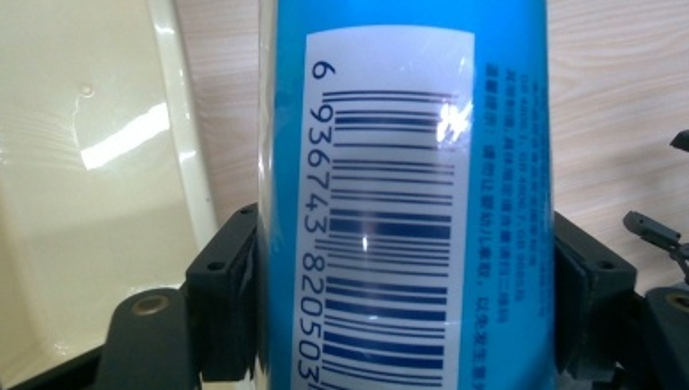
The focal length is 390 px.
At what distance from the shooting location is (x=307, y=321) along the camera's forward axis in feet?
0.209

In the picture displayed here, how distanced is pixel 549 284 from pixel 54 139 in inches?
12.86

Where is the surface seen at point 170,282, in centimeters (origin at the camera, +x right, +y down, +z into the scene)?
(-13.6, 6.9, 30.2)

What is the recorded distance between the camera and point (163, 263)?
0.301 meters

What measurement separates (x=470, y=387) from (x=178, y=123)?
0.944ft

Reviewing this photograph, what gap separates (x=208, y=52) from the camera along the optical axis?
295 mm

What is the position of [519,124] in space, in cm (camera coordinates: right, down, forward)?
(2.9, -1.2, 6.3)

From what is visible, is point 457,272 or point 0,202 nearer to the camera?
point 457,272

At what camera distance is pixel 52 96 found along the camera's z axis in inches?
10.86

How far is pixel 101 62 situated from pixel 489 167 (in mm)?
309

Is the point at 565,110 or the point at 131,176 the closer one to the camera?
the point at 131,176

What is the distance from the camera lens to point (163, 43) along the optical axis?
0.287 m

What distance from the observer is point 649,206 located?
409mm

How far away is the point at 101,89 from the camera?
282 millimetres

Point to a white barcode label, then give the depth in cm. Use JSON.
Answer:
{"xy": [387, 222], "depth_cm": 5.9}

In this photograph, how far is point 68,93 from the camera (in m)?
0.278

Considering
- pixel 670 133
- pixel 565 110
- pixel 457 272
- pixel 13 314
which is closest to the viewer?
pixel 457 272

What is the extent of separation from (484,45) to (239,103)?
0.267 metres
